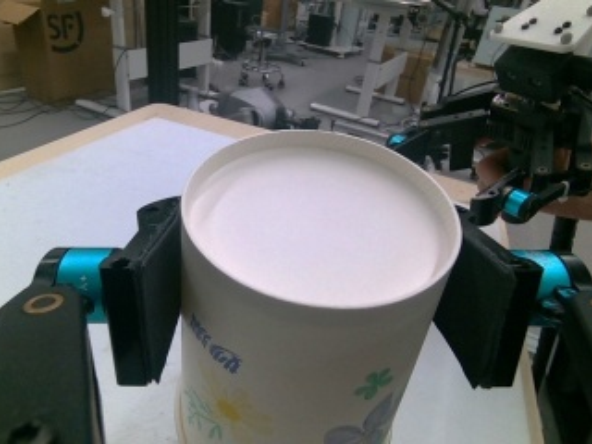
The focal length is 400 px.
Question: Quick one: depth of the point at (x=561, y=47) (cm)?
Answer: 24.5 cm.

Question: Which one's nearer, the point at (x=36, y=65) or the point at (x=204, y=148)?
Answer: The point at (x=204, y=148).

Question: What depth would a depth sensor at the camera report for the point at (x=428, y=374) (cm)?
Answer: 28.1 cm.

Question: How much is the distance from the point at (x=561, y=47) to the point at (x=552, y=272) (cm)?
Answer: 22.3 cm.

Question: Which of these two is further from the camera: the point at (x=63, y=121), the point at (x=568, y=374)?
Answer: The point at (x=63, y=121).

Question: i need the depth for the point at (x=552, y=272)
In cm, please.
Answer: 8.3 cm.

Question: Distance of the point at (x=568, y=374) relative to the point at (x=63, y=121) (cm)?
Answer: 246.1 cm.

